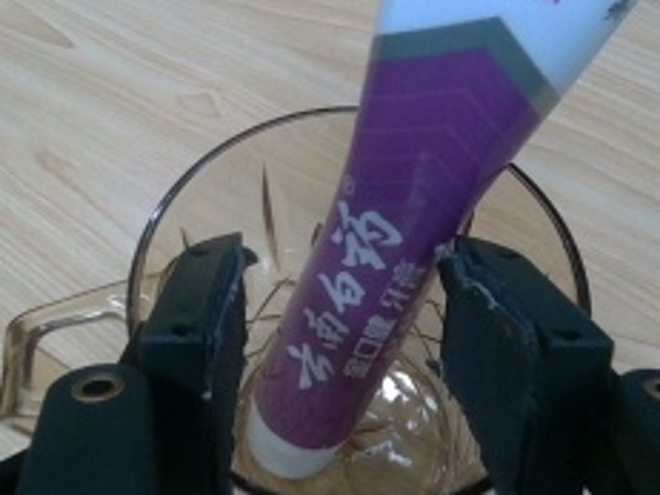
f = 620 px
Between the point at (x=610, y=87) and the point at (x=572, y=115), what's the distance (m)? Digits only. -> 0.024
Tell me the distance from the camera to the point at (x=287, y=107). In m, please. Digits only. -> 0.261
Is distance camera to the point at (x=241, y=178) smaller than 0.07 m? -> No
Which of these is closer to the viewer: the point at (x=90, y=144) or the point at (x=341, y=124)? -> point at (x=341, y=124)
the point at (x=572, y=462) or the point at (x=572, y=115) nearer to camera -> point at (x=572, y=462)
